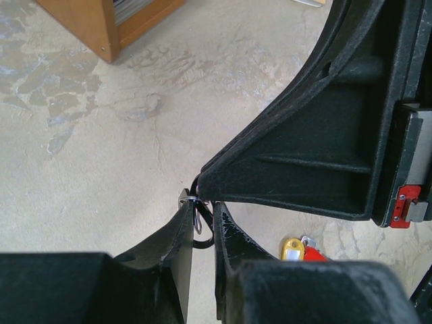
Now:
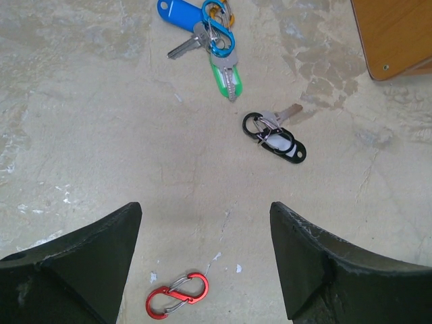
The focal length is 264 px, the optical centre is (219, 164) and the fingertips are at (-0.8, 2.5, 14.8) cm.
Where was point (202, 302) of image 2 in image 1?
out of view
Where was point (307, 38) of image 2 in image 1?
[18, 68]
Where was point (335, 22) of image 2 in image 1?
[38, 36]
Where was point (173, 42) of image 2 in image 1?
out of view
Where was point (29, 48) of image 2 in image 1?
out of view
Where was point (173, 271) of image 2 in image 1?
out of view
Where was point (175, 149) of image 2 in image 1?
out of view
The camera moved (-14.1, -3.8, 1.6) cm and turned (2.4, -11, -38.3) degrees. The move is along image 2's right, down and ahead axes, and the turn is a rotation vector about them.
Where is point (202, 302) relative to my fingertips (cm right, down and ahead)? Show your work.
In image 1: out of view, so can't triangulate
Estimated depth ≈ 21.4 cm
Right of the camera ≈ -1.4 cm
Down from the camera ≈ 11.4 cm
Offset = (right, down, depth) − fingertips = (-1.4, 11.4, 21.4) − (-0.8, 2.5, 14.8) = (-0.6, 8.9, 6.6) cm
If I closed now, would that point be between the fingertips? no
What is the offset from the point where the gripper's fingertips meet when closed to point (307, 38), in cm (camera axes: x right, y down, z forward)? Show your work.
In image 1: (18, 68)
Lens distortion: small
Without the rotation = (18, 68) rotated by (-2.4, 11, 38.3) degrees = (173, 10)
Disparity in x = 173 − 307 = -134 px
Pixels from centre = 173 − 219 = -46 px
Depth = (focal length × move right − pixels from centre × move ahead) / disparity = (264 × (-14.1) − (-46) × 1.6) / (-134) = (-3722.4 − (-73.6)) / (-134) = -3648.8 / (-134) = 27.2 cm
Right of the camera ≈ 9.2 cm
Down from the camera ≈ -13.1 cm
Offset = (right, down, depth) − fingertips = (9.2, -13.1, 27.2) − (-0.8, 2.5, 14.8) = (10.0, -15.6, 12.4) cm
If I closed now, would that point be between the fingertips? no
